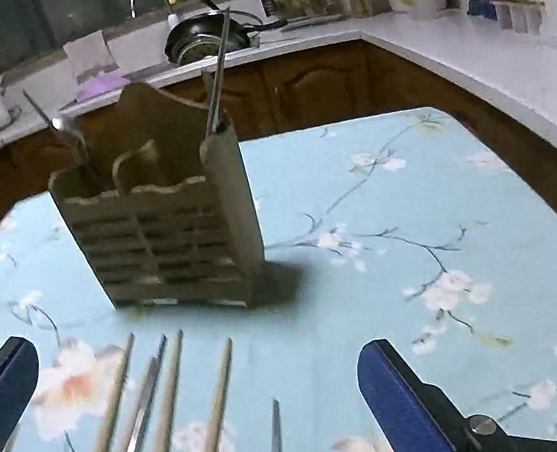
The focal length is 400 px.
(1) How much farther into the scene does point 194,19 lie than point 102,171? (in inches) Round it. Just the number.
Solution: 35
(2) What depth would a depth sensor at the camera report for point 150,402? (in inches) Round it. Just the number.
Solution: 9
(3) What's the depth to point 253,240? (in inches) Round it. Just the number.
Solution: 12
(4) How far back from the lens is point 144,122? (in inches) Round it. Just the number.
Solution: 12
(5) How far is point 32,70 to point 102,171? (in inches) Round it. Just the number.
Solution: 70
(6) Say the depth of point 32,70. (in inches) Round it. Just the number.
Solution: 62
